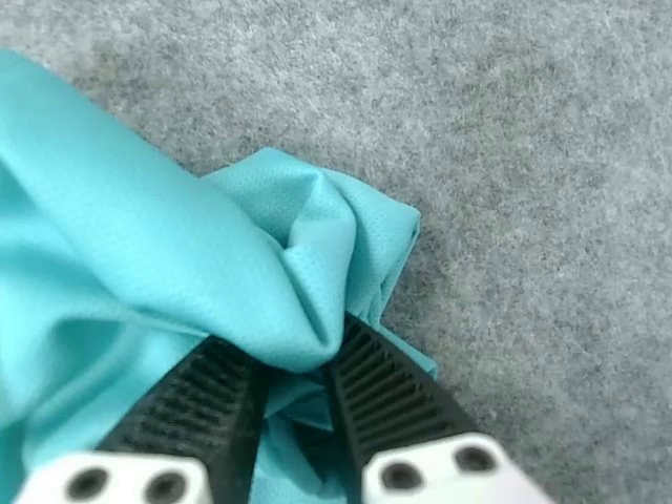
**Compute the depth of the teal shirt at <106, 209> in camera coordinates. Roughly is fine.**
10 cm.

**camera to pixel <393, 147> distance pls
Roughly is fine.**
16 cm.

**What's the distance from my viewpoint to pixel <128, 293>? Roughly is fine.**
10 cm.

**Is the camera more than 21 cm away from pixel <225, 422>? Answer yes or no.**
No.

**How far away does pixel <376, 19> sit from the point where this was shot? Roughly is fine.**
16 cm.

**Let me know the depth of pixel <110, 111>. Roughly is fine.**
15 cm.

